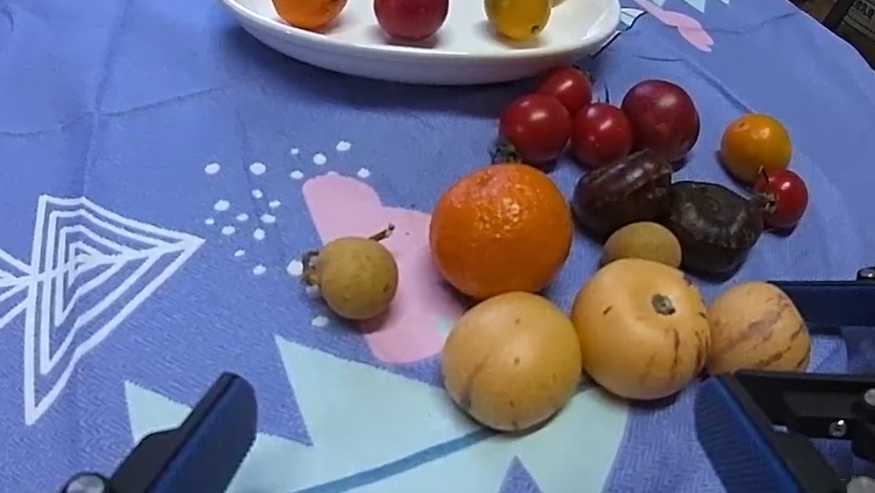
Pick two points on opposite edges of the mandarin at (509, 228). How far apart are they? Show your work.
True size ~ 4.5 cm
Edge pixels: (429, 239), (571, 220)
Size in the image = sqrt((571 - 429)**2 + (239 - 220)**2) = 143 px
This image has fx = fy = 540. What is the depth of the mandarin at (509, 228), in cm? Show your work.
Depth = focal length * true size / size in the image = 540 * 4.5 / 143 = 17.0 cm
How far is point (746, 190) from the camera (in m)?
0.248
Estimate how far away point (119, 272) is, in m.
0.158
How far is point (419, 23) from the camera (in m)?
0.264
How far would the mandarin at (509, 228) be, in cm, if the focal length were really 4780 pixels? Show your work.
Depth = focal length * true size / size in the image = 4780 * 4.5 / 143 = 150.4 cm
